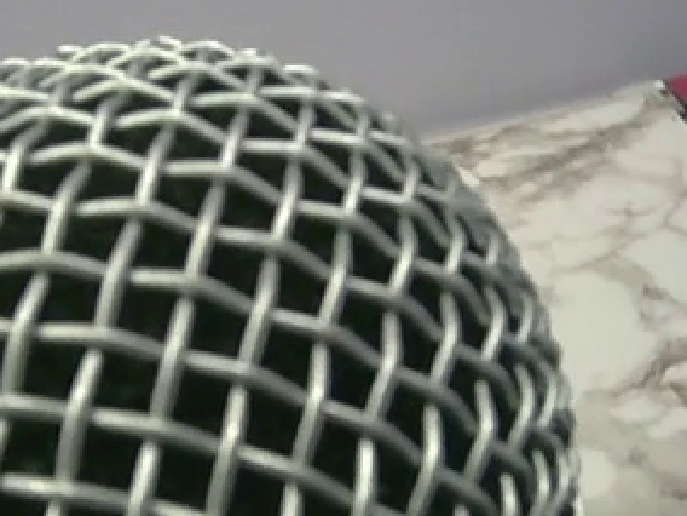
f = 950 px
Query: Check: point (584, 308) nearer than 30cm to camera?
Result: No
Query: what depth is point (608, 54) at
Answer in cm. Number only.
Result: 70.7
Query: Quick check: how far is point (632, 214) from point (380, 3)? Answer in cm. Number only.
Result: 20.9
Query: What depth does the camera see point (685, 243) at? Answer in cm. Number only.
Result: 60.6
